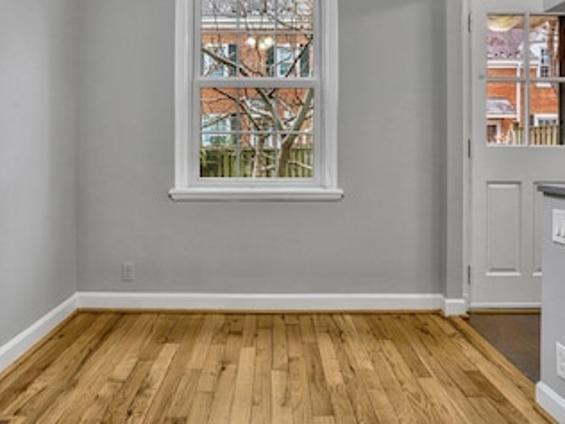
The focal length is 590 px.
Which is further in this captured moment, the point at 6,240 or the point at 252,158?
the point at 252,158

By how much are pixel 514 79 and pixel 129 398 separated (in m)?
3.01

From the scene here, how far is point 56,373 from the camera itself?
2.84 metres

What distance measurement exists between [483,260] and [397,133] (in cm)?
102

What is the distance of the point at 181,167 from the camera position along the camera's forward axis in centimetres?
386

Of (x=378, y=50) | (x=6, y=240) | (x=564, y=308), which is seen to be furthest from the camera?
(x=378, y=50)

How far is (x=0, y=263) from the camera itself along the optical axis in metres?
2.79

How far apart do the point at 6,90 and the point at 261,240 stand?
1.81 meters

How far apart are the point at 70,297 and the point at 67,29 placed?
1.69m

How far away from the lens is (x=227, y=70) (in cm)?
388

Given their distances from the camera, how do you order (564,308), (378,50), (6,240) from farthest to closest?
(378,50), (6,240), (564,308)

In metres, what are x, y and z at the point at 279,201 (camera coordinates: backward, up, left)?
(-3.86, 0.08, 0.02)

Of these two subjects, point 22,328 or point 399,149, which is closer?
point 22,328

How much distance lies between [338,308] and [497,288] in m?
1.07

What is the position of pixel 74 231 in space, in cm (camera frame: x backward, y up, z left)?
(-381, -12, 135)

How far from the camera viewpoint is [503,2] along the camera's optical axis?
12.5 ft

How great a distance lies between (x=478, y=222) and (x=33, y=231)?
8.98 feet

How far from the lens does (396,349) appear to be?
3.21 m

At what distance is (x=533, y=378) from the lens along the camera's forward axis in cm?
283

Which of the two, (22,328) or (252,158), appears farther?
(252,158)

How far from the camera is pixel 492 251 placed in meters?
3.96

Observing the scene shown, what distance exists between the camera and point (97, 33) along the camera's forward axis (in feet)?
12.2

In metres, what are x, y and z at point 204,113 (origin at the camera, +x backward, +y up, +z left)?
(-3.92, 0.67, 0.53)
